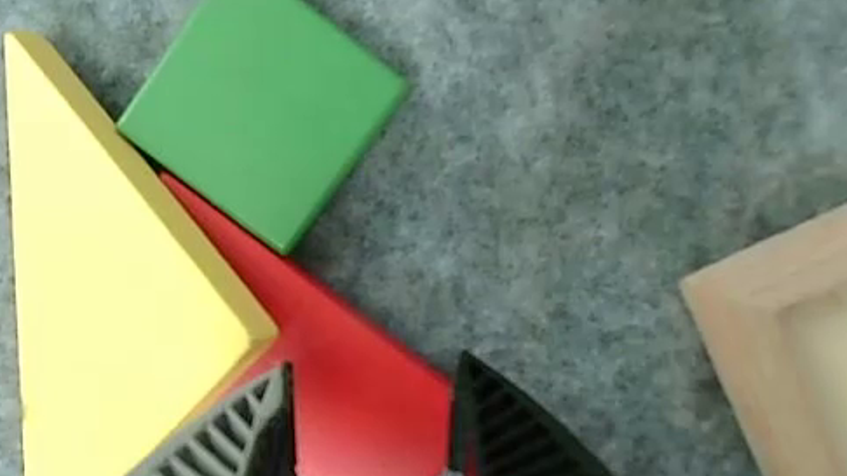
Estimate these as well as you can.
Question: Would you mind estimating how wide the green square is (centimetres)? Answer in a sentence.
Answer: A grasp on the green square requires a jaw opening of about 3.6 cm.

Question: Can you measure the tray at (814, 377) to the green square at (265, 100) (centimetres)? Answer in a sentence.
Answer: The segment joining the tray and the green square has a length of 10.1 cm.

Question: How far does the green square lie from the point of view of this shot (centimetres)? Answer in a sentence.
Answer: Looking through the camera, the green square is about 12.8 cm away.

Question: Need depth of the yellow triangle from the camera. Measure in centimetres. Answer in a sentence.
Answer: The camera sees the yellow triangle at a depth of 12.9 cm.

